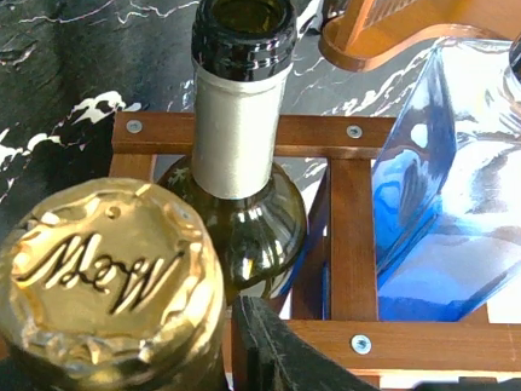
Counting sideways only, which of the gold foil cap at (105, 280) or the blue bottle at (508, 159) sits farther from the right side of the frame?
the gold foil cap

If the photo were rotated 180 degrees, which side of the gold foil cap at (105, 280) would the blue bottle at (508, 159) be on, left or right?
left

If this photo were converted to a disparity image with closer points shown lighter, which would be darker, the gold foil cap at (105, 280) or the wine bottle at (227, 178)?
the wine bottle

